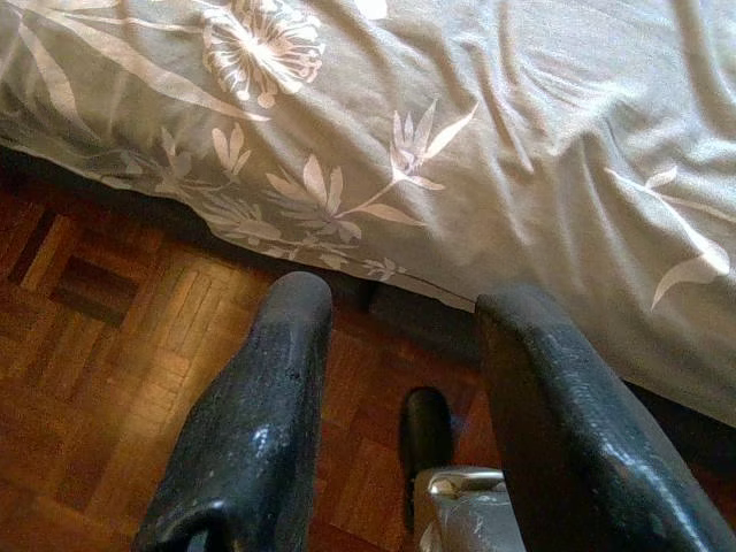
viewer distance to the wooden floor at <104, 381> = 712 mm.
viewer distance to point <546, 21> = 295 mm.
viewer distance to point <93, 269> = 743 mm.
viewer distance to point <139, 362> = 715 mm.
